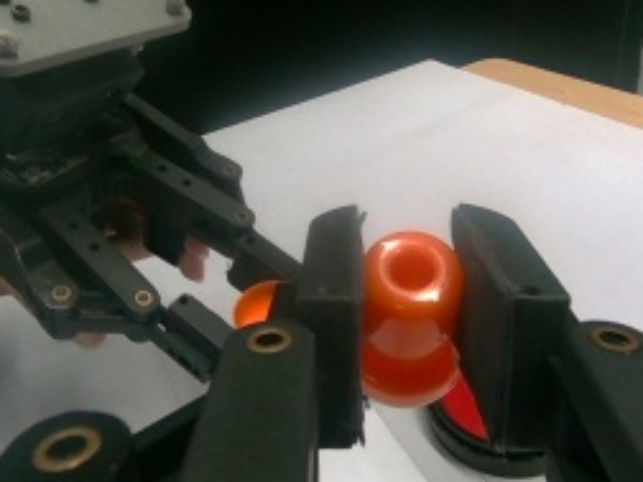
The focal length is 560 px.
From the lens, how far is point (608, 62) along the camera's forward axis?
133.0 cm

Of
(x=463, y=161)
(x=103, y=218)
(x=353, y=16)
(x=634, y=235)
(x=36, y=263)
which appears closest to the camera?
(x=36, y=263)

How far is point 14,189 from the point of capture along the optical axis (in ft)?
0.56

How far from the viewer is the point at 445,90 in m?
0.55

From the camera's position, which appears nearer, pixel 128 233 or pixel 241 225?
pixel 241 225

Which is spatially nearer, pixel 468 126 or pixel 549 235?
pixel 549 235

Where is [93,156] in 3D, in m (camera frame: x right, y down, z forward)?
(-0.075, -0.028, 0.187)

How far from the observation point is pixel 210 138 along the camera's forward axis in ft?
1.76

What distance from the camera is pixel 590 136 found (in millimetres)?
424

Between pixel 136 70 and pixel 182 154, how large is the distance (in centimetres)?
4.0

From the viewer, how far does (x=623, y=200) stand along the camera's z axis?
13.69 inches

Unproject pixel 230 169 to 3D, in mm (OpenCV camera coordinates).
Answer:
(-34, -27, 212)

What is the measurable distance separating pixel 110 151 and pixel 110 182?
0.01 m

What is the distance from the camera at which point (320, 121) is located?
530mm

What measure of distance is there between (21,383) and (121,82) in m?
0.21

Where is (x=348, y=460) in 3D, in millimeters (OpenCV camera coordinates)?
(12, 91, 233)

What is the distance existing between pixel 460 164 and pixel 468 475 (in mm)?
259

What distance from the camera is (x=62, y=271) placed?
0.17 m

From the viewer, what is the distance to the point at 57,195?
7.14 inches

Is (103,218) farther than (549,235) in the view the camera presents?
No

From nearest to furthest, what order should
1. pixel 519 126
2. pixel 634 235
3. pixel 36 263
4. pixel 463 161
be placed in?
pixel 36 263 < pixel 634 235 < pixel 463 161 < pixel 519 126

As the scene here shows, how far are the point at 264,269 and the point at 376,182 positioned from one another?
0.770 ft

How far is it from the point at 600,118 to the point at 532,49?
0.89m
